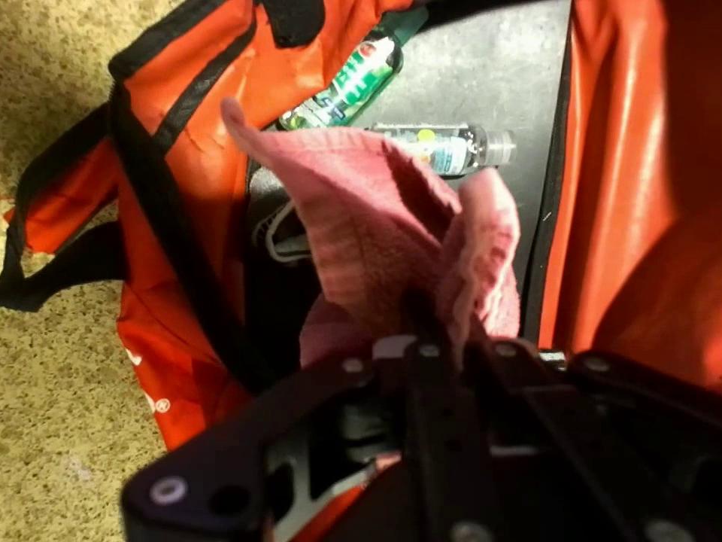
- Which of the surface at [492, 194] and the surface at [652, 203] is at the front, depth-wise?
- The surface at [492, 194]
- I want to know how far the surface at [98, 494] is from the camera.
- Roughly 15.9 inches
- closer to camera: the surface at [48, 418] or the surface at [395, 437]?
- The surface at [395, 437]
